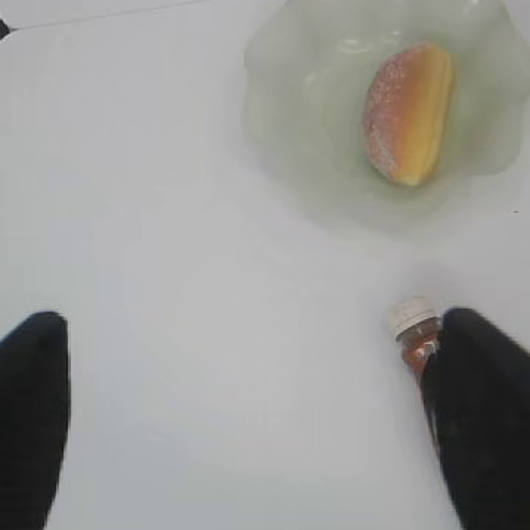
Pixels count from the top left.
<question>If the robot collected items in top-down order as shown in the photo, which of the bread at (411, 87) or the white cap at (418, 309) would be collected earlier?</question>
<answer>the bread</answer>
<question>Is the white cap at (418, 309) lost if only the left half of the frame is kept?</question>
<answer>yes</answer>
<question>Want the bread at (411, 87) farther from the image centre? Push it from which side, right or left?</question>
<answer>left</answer>
